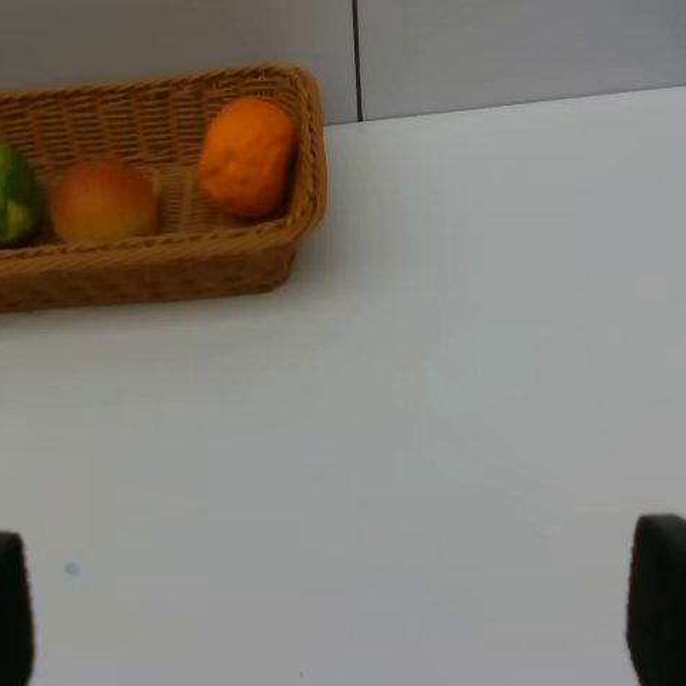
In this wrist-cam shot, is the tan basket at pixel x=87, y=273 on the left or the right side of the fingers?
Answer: To reach the tan basket at pixel x=87, y=273, the hand has to go left.
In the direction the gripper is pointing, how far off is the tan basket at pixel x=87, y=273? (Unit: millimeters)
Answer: Projected onto the approach axis, the distance from the fingertips to the tan basket at pixel x=87, y=273 comes to 391mm.
